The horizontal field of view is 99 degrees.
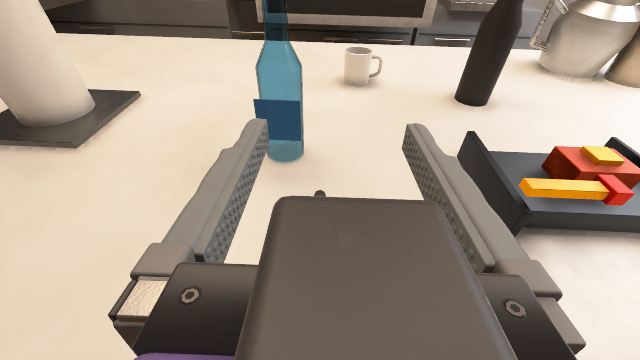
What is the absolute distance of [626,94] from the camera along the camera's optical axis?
85.8 centimetres

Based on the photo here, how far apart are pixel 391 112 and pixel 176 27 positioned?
7.139 ft

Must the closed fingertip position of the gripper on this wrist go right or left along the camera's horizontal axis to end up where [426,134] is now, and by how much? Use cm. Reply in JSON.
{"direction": "right", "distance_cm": 4.7}

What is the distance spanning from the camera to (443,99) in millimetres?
804

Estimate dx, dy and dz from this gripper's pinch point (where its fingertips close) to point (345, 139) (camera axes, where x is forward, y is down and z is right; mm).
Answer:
(468, -65, 49)

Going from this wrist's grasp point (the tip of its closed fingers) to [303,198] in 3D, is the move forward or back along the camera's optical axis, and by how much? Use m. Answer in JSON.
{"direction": "back", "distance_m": 0.115}

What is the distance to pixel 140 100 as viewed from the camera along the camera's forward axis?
76.0cm

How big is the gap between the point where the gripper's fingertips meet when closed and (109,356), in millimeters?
351

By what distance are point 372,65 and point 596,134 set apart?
2.169 feet

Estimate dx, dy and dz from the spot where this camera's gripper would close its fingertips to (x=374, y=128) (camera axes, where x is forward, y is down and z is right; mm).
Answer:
(507, -98, 123)

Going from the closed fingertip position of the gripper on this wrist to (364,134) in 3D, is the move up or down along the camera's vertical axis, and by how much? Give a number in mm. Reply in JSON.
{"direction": "up", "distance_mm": 80}

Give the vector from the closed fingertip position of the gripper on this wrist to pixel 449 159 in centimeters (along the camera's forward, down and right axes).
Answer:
(-4.0, 1.8, 4.9)

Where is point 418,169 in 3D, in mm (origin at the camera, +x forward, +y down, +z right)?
(138, -5, 49)

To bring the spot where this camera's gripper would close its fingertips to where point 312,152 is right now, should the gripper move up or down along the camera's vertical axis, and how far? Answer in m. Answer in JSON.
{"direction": "up", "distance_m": 0.031}

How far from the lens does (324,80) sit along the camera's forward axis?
35.12 inches

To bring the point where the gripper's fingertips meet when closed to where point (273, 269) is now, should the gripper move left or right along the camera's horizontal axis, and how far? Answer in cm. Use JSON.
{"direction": "left", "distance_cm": 1.6}

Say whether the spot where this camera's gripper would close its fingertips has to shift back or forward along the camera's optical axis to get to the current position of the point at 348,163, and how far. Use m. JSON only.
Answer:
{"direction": "forward", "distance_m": 0.401}

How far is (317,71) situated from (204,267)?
0.97 m

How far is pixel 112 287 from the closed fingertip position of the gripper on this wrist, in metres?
0.38

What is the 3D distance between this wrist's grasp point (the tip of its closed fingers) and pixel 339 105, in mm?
623
